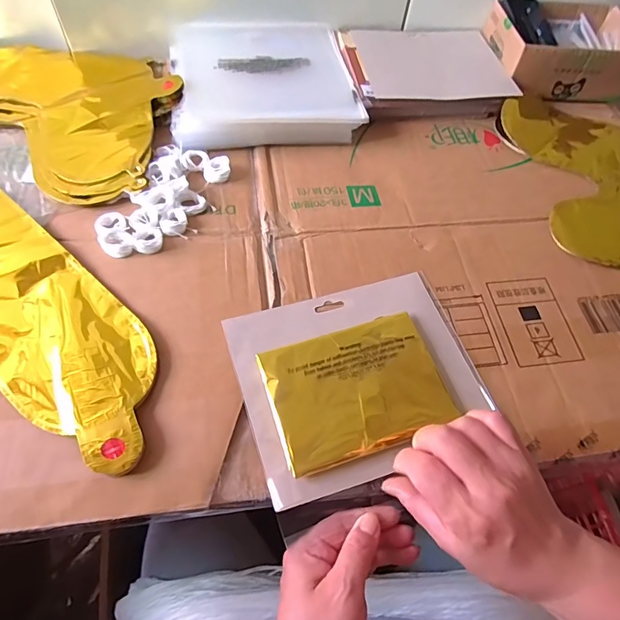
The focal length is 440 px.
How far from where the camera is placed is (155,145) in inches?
19.73

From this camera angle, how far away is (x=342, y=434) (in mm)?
335

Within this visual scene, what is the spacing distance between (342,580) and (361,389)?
5.26 inches

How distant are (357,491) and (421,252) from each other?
0.794ft

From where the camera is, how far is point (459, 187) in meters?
0.508

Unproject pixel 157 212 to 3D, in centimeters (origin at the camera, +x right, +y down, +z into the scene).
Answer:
(-15.4, -9.8, 44.4)

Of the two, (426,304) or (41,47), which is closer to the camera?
(426,304)

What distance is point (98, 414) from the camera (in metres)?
0.330

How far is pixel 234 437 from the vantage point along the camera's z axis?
0.342 m

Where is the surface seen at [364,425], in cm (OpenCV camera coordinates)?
(4.2, 8.9, 34.0)

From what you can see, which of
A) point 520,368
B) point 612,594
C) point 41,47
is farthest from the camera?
point 41,47

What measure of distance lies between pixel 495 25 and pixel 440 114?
17.4cm

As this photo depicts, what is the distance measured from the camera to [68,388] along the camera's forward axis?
0.343 m

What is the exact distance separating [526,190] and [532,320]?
0.589 ft

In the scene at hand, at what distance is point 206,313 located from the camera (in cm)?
39.3

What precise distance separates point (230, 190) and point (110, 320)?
192 millimetres

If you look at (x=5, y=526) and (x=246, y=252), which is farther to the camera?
(x=246, y=252)

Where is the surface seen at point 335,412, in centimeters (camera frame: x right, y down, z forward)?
(2.0, 8.1, 34.5)

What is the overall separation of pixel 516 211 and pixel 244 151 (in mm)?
318

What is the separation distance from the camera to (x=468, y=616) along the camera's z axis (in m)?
0.442

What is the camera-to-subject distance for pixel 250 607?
40.9 centimetres

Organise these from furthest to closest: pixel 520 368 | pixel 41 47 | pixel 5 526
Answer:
pixel 41 47, pixel 520 368, pixel 5 526

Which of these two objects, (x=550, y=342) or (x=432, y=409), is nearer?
(x=432, y=409)
